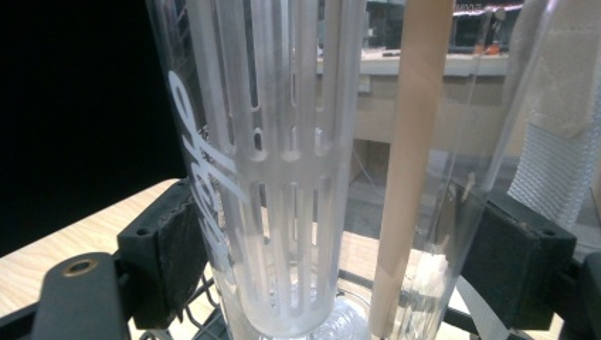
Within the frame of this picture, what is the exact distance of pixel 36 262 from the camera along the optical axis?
0.38m

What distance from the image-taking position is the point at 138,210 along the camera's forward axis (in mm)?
484

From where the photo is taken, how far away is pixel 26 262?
1.273 feet

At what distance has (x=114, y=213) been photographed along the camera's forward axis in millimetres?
480

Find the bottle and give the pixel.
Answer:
(312, 176)

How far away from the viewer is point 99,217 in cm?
47.2

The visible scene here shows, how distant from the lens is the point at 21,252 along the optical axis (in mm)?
407
